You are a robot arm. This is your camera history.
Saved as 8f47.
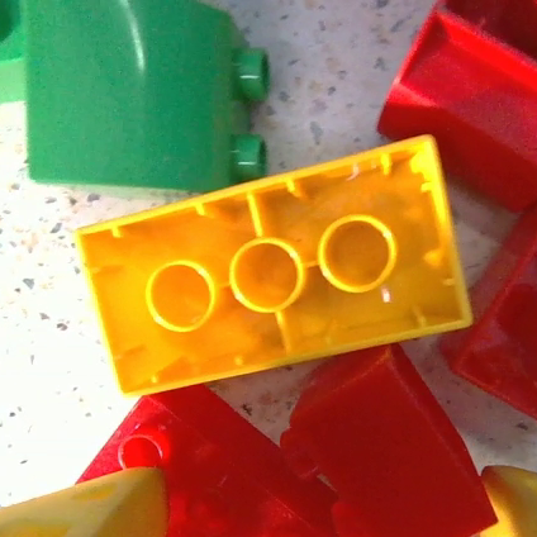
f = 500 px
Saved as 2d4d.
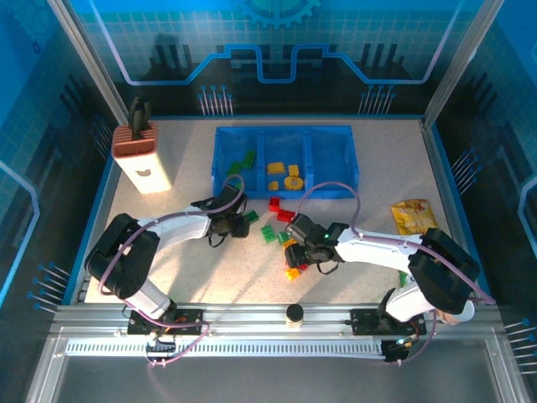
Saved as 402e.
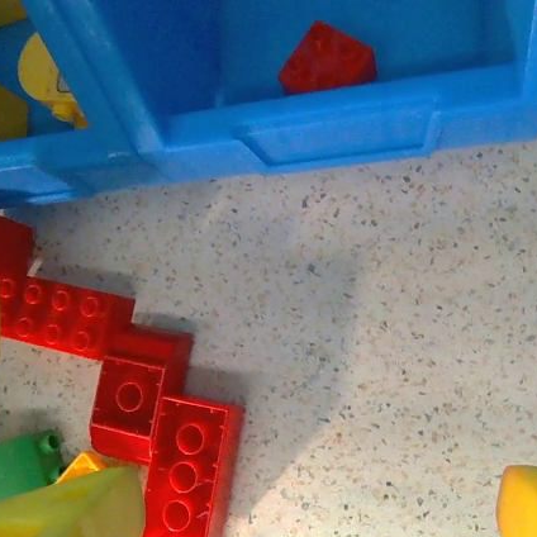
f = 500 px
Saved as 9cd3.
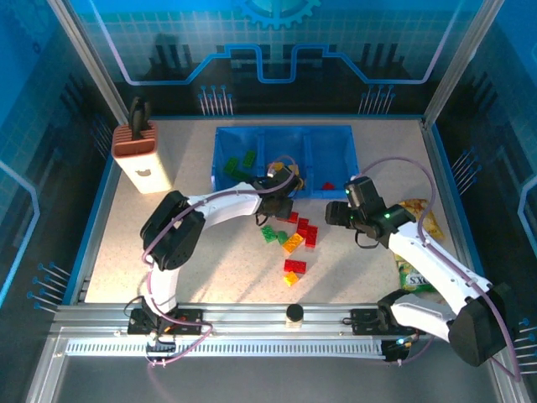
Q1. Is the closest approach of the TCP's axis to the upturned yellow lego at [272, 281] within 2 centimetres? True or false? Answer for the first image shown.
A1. False.

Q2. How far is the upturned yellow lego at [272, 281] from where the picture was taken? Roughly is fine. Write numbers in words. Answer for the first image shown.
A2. Nine centimetres.

